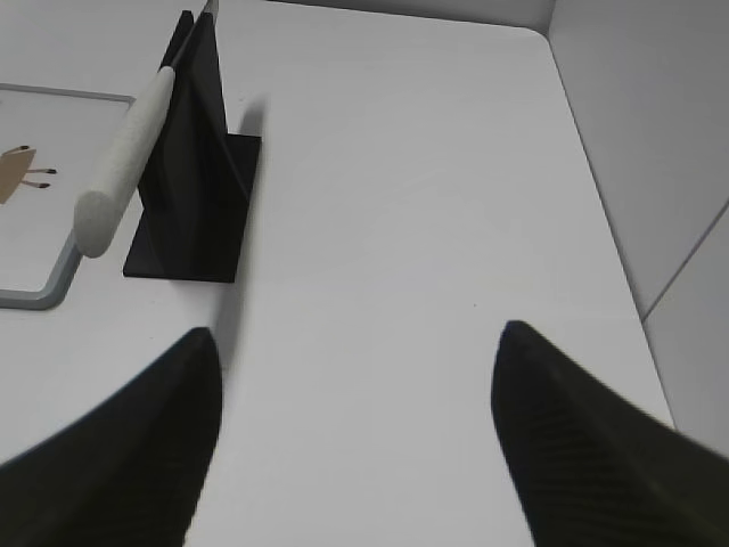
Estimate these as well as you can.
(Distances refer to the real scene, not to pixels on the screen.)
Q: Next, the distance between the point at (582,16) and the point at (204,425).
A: 581 mm
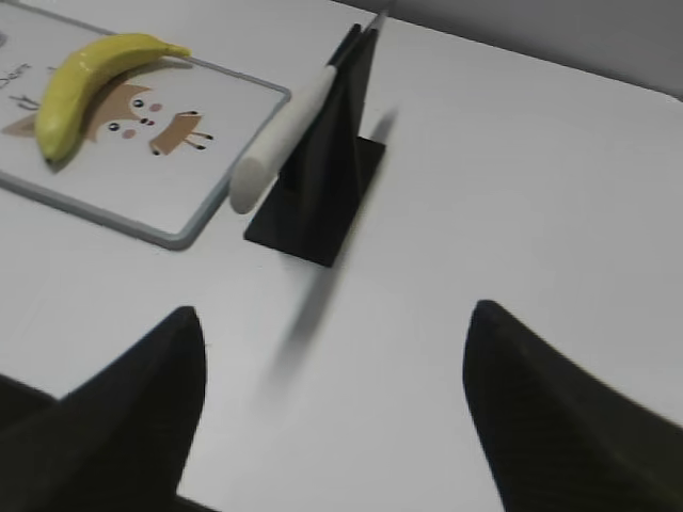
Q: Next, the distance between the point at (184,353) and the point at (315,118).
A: 256 mm
